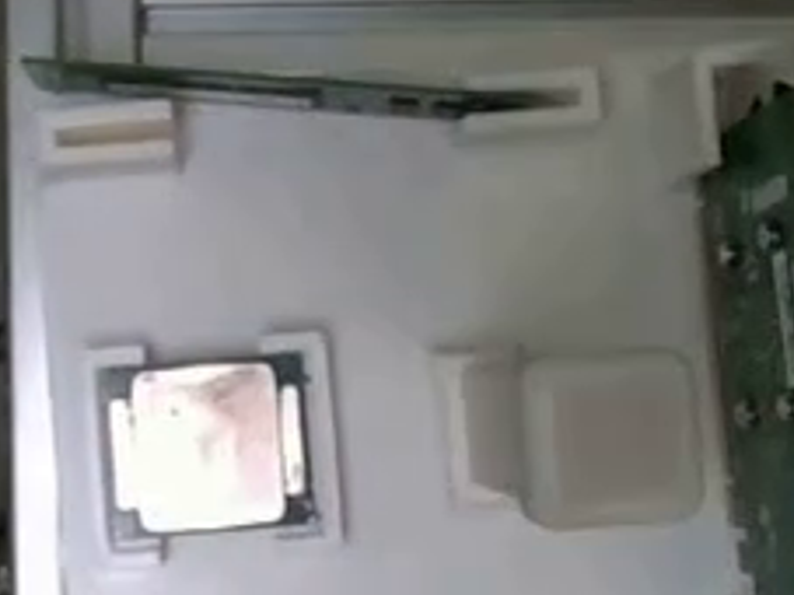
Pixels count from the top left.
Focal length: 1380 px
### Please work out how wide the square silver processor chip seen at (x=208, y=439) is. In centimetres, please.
5.0 centimetres.

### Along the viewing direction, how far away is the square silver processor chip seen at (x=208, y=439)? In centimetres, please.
35.7 centimetres.

